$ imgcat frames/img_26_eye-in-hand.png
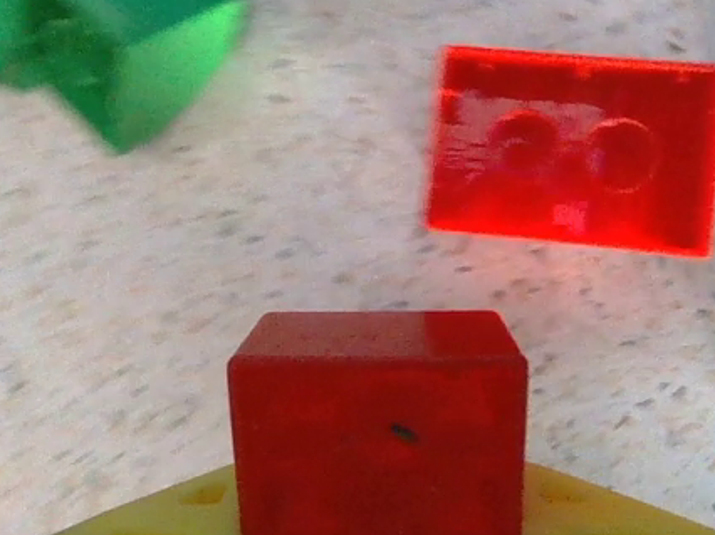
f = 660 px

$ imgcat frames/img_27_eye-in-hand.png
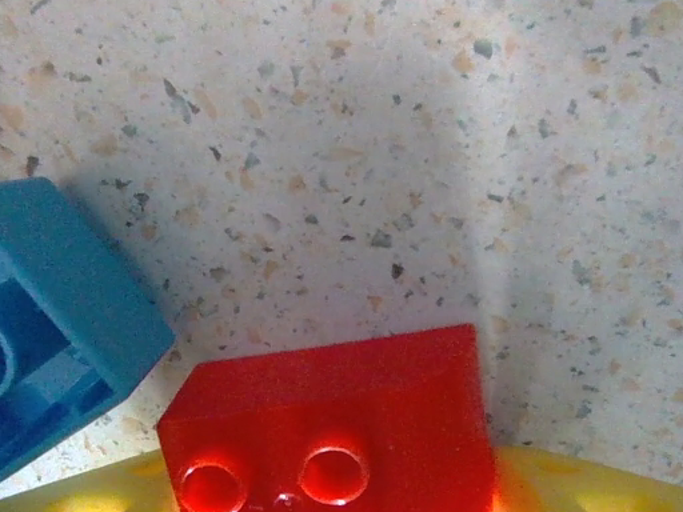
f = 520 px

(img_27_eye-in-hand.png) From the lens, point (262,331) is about 8.7 cm away.
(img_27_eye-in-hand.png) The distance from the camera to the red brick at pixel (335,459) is 7.1 cm.
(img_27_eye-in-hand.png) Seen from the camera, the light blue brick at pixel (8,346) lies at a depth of 6.4 cm.
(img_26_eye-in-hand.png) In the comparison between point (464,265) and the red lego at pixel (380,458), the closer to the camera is the red lego at pixel (380,458).
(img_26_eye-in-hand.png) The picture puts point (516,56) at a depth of 11.0 cm.
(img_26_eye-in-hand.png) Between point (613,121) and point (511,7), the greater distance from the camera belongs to point (511,7).
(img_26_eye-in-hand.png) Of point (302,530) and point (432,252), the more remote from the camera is point (432,252).
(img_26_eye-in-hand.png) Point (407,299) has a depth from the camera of 13.8 cm.
